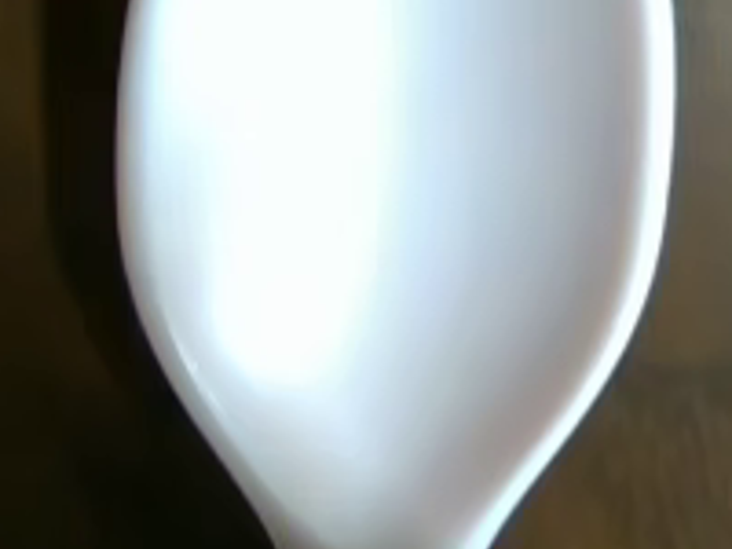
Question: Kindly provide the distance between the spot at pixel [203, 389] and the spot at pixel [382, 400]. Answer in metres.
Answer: 0.012 m.

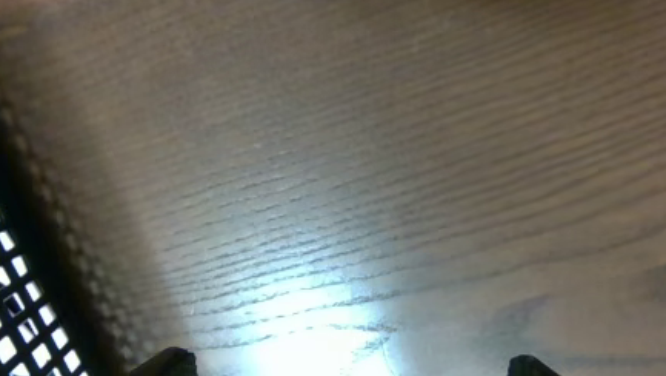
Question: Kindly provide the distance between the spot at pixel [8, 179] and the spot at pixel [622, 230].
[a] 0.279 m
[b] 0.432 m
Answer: a

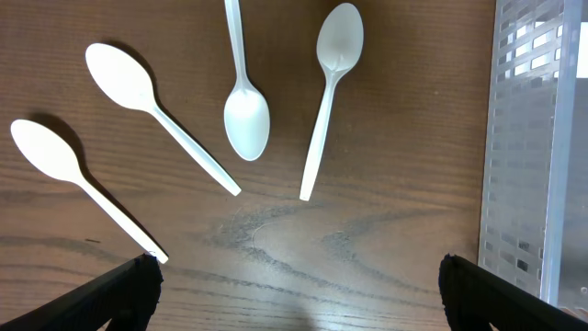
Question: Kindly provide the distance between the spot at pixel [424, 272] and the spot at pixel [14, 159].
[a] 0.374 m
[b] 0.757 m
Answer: a

